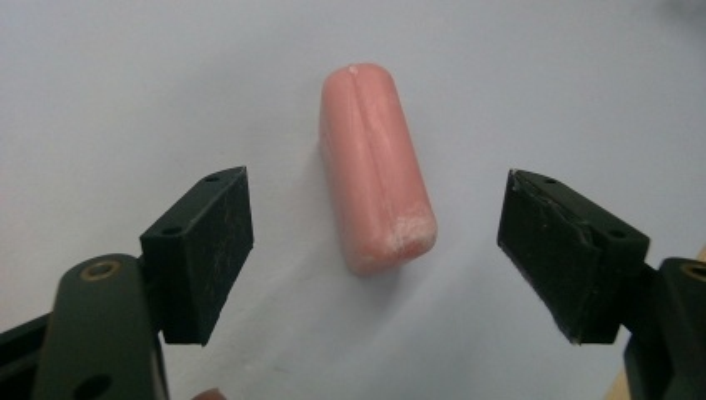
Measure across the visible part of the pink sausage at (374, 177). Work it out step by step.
Real size: about 7.7 cm
Edges: (347, 67), (396, 265)
Apparent size = sqrt((396 - 347)^2 + (265 - 67)^2) = 204 px
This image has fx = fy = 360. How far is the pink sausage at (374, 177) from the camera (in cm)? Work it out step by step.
Distance = focal length * real size / apparent size = 360 * 7.7 / 204 = 13.6 cm
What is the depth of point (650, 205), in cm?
19.5
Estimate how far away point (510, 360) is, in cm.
16.2
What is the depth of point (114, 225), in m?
0.16
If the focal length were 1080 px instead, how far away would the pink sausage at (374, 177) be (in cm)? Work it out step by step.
Distance = focal length * real size / apparent size = 1080 * 7.7 / 204 = 40.8 cm
